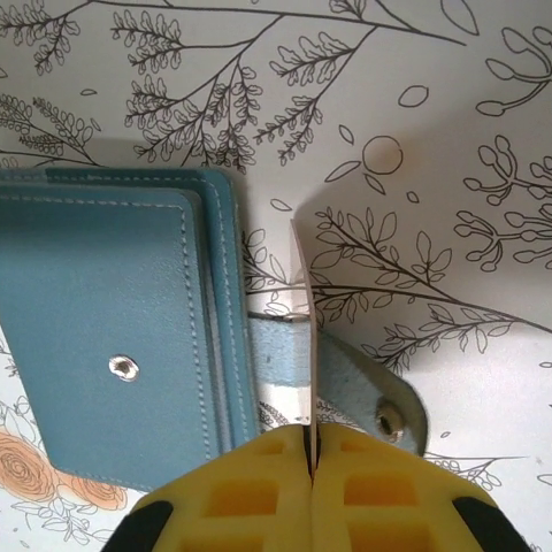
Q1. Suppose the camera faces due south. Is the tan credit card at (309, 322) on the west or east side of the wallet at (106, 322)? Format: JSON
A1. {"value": "west"}

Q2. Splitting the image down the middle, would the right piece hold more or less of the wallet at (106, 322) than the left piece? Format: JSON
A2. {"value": "less"}

